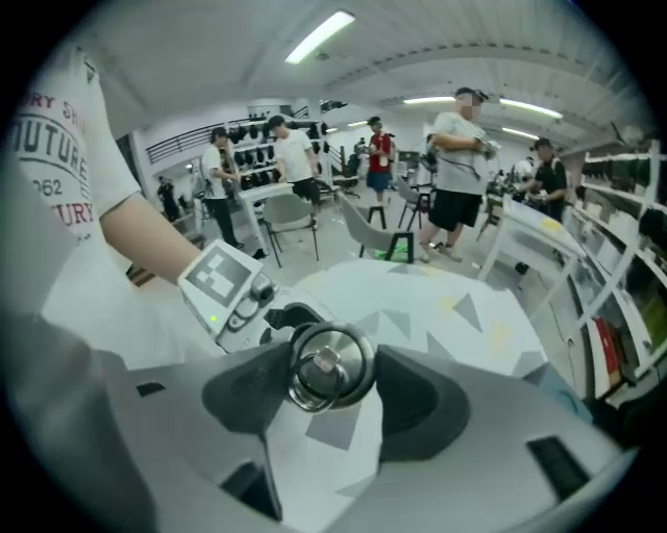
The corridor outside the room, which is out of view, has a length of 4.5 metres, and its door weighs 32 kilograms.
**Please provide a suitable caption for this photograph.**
A gripper holds a round metallic object above a patterned table in a busy workspace.

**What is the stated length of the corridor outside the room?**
4.5 metres

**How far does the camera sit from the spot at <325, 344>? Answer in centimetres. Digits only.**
9.4

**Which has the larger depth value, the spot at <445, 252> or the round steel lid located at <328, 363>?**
spot at <445, 252>

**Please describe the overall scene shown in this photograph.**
The photograph shows a brightly lit indoor workspace with several people standing among tables and chairs. In the foreground, gripper jaws are positioned around a round metallic object above a white table marked with grey triangles. Shelving holding various items stands along the right side of the room.

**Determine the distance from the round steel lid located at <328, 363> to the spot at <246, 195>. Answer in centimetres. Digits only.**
194.9

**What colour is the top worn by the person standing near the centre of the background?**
The top is red.

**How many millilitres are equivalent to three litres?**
3,000 millilitres

